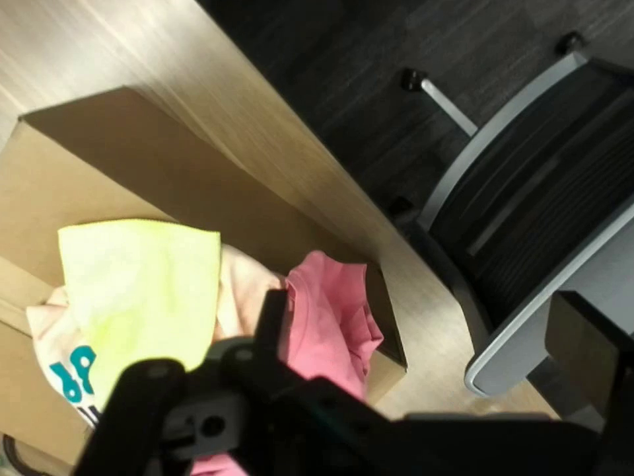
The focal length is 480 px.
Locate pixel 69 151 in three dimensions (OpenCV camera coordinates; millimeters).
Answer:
(-223, -78, 443)

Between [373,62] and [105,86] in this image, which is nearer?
[105,86]

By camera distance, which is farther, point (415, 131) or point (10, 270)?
point (415, 131)

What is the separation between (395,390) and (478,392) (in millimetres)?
444

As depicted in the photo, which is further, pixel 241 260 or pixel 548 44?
pixel 548 44

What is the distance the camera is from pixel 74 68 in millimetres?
664

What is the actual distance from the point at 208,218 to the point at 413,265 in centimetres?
38.5

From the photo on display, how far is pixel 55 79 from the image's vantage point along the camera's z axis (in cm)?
67.0

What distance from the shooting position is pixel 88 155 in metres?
0.46

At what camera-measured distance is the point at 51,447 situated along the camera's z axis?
58.5 cm

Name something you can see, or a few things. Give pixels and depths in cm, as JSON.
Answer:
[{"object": "green towel", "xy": [139, 283], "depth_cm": 45.0}]

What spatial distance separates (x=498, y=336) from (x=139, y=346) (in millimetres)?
322

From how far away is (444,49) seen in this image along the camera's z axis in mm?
1360

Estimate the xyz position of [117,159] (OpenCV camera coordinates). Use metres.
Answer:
(-0.198, -0.078, 0.488)

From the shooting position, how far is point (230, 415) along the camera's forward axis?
0.11 meters

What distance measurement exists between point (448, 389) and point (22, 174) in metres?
0.74

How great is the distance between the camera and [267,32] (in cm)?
134.4

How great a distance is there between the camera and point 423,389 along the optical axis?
877 millimetres
